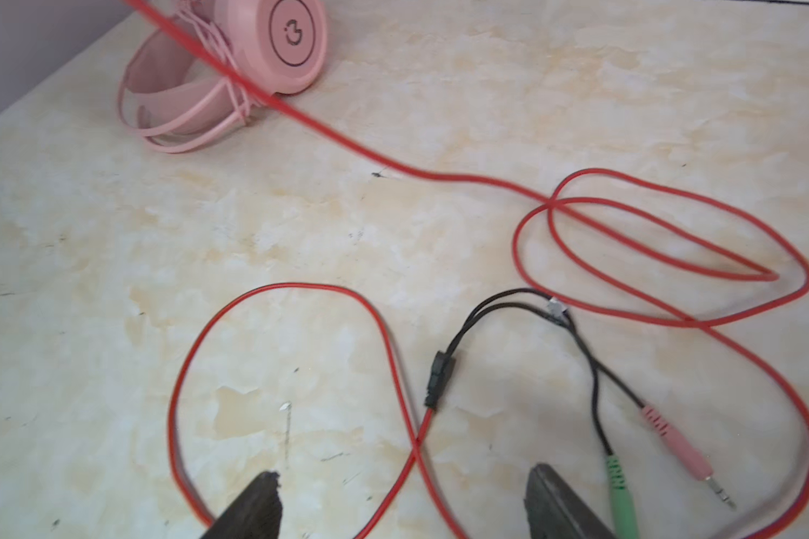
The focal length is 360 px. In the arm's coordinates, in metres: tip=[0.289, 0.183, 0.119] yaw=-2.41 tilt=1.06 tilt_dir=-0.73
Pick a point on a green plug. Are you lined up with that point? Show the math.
Green plug: pixel (620, 498)
Spot straight below the gripper: (436, 508)
Offset right in the picture ≈ 0.087 m
Offset up in the picture ≈ 0.003 m
Picture right, in the arm's axes = (cos(yaw), sin(yaw)) = (cos(-2.41), sin(-2.41)) = (-0.744, -0.668)
Picture up, in the arm's axes = (-sin(yaw), cos(yaw)) = (0.668, -0.744)
Move = offset right * picture right + offset up * picture up = 0.087 * (-0.744, -0.668) + 0.003 * (0.668, -0.744) = (-0.063, -0.060) m
New position = tip + move = (0.289, 0.183) + (-0.063, -0.060) = (0.226, 0.123) m
Distance to move = sqrt((-0.063)^2 + (-0.060)^2) = 0.087 m
Lined up (within 0.02 m)? 0.087 >= 0.02, so no
